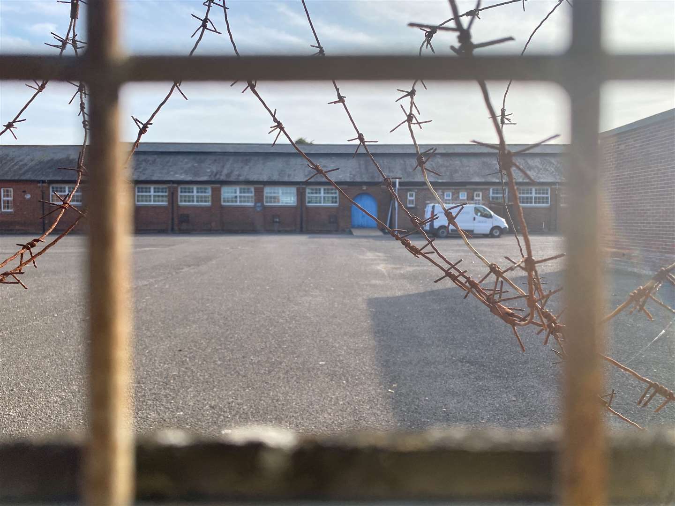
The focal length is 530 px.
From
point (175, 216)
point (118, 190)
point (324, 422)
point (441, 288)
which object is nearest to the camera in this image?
point (118, 190)

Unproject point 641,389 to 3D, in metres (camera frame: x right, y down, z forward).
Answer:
(2.49, 1.12, 4.34)

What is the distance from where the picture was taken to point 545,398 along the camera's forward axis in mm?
4137

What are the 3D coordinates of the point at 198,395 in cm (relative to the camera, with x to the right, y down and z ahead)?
(-110, 113, 421)

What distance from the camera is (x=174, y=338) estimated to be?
604 centimetres

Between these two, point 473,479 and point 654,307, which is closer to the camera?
point 473,479

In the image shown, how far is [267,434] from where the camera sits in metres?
1.15

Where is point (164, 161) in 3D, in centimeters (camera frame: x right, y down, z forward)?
(-1122, -591, 3434)

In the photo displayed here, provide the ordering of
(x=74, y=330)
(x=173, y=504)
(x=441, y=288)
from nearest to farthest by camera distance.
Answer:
(x=173, y=504)
(x=74, y=330)
(x=441, y=288)

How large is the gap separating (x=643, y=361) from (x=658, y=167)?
662 centimetres

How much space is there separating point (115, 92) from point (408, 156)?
35867mm

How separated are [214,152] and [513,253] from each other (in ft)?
80.5

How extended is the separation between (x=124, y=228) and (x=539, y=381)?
456 cm

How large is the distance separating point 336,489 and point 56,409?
364cm

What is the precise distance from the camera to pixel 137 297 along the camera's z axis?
871cm

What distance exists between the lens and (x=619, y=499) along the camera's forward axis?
117 cm

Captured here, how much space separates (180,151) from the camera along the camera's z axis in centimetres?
3631

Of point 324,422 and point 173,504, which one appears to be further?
point 324,422

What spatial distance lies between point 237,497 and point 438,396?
3.41 m

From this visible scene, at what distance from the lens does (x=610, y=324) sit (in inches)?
254

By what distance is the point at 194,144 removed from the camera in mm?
40188

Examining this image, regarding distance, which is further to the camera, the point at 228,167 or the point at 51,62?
the point at 228,167

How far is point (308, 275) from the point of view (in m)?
11.6
